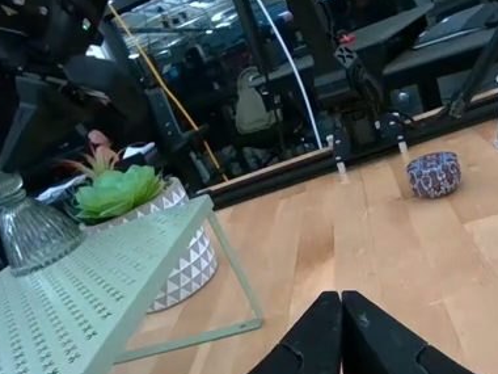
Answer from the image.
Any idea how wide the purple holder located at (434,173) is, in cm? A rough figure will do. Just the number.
6
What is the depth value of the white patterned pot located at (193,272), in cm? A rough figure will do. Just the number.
53
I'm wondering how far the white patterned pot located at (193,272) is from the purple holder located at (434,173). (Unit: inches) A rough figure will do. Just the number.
13
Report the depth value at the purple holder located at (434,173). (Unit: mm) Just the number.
507
